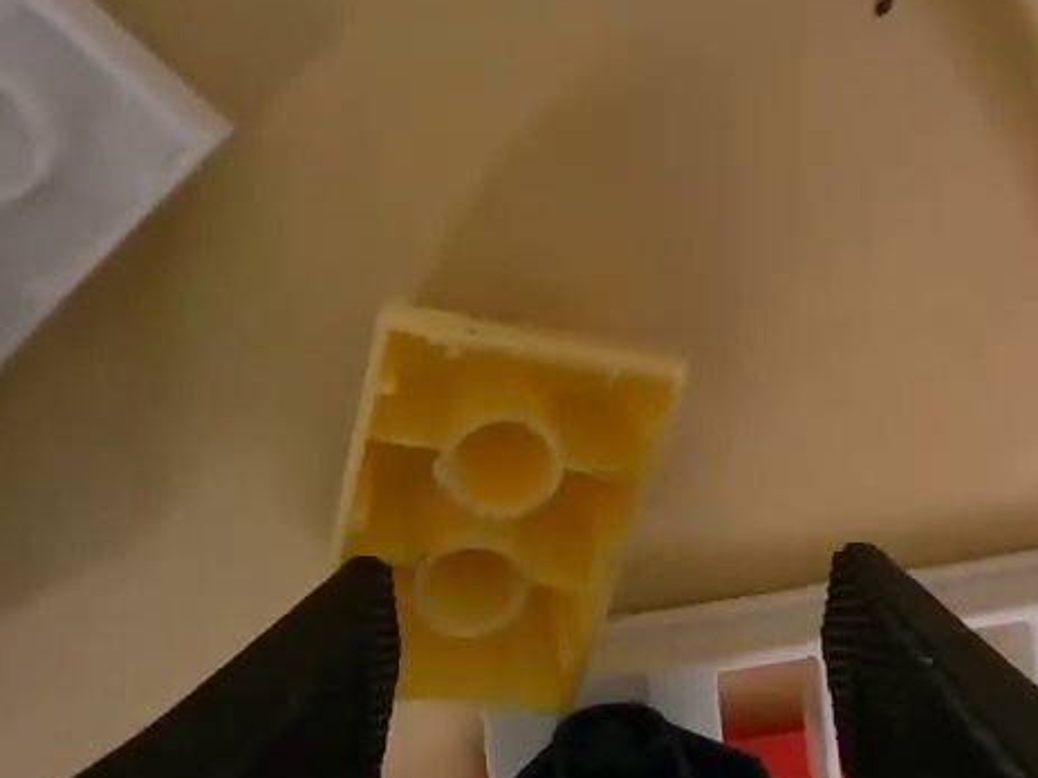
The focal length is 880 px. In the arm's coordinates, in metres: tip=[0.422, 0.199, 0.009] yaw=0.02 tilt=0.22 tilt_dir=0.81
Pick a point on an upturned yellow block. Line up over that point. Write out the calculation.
Upturned yellow block: at (519, 534)
Spot straight below the gripper: (609, 574)
Offset right in the image ≈ -0.010 m
Offset up in the image ≈ 0.005 m
Image right, in the arm's axes = (cos(yaw), sin(yaw)) = (cos(0.02), sin(0.02)) = (1.000, 0.020)
Image up, in the arm's axes = (-sin(yaw), cos(yaw)) = (-0.020, 1.000)
Move = offset right · image right + offset up · image up = -0.010 · (1.000, 0.020) + 0.005 · (-0.020, 1.000) = (-0.010, 0.005) m
Goal = tip + move = (0.422, 0.199) + (-0.010, 0.005) = (0.412, 0.204) m
Distance to move = √((-0.010)² + 0.005²) = 0.011 m
Lined up to begin with (within 0.02 m)? 0.011 < 0.02, so yes
